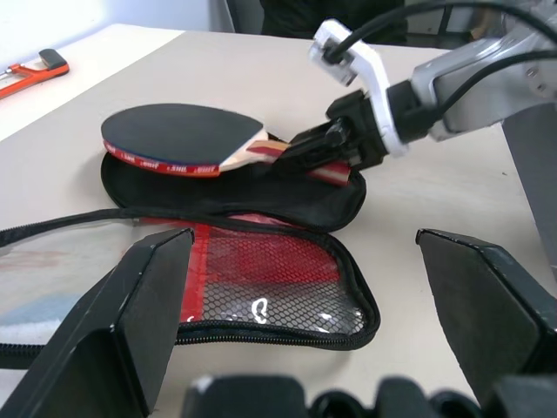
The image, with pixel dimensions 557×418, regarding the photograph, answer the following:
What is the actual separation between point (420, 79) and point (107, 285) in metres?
0.251

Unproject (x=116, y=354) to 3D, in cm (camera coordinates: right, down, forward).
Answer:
(-2.9, 2.6, 6.0)

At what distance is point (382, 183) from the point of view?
34.6 cm

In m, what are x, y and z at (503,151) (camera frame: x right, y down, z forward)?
(0.256, -0.068, 0.384)

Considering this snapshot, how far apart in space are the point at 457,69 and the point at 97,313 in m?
0.261

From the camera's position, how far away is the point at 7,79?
1.895 ft

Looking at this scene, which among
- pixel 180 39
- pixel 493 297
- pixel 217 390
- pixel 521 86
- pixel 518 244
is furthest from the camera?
pixel 180 39

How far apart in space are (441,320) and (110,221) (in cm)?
29.7

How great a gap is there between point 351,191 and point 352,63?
117mm

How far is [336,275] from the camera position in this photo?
0.834 feet

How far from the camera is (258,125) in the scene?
1.190 feet

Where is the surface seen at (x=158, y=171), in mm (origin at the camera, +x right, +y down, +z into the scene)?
(-103, -34, 289)

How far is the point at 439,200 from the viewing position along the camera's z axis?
0.327m

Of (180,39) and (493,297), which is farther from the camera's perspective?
(180,39)

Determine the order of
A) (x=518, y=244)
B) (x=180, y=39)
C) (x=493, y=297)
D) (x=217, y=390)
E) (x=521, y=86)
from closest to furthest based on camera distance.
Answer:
(x=217, y=390) < (x=493, y=297) < (x=521, y=86) < (x=518, y=244) < (x=180, y=39)

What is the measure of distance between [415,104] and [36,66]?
2.221 feet

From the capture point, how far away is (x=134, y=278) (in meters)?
0.067

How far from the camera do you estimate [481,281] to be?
73mm

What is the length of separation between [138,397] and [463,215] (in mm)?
318

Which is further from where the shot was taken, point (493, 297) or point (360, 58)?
point (360, 58)

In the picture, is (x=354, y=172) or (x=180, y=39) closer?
(x=354, y=172)

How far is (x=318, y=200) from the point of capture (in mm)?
319

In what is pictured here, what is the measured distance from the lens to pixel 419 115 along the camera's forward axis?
249 mm
